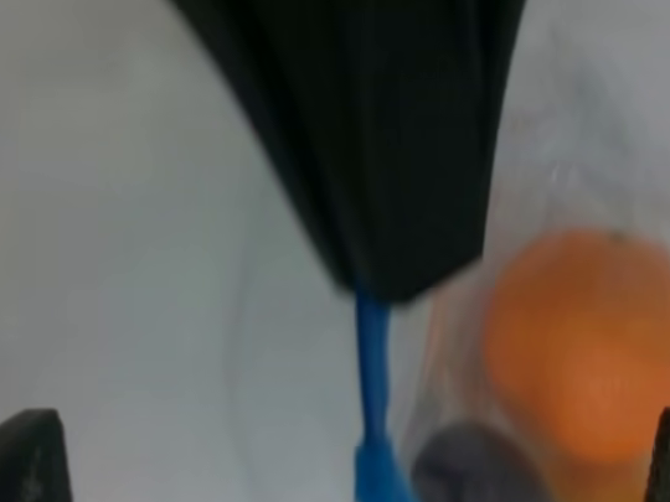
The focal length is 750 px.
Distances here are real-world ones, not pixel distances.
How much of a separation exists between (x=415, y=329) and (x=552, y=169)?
0.09m

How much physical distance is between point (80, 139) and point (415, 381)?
0.497 ft

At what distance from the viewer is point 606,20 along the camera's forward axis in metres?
0.31

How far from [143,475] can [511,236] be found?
166 millimetres

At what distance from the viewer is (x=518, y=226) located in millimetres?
304

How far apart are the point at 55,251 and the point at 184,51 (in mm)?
81

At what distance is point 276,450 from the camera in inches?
10.88

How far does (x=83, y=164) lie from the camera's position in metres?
0.26

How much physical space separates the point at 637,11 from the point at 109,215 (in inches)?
8.90

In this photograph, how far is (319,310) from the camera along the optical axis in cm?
28.0

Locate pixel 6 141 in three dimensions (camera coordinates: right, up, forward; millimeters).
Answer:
(-106, 35, 248)

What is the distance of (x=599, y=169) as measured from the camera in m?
0.31

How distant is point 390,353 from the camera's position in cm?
29.2

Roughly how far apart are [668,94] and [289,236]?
17.4 cm

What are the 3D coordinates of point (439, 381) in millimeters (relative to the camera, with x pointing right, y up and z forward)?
(42, -52, 298)

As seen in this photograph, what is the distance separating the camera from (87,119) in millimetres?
255

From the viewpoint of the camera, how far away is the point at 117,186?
25.8 centimetres

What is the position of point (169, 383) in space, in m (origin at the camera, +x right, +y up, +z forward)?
(-0.058, -0.046, 0.264)
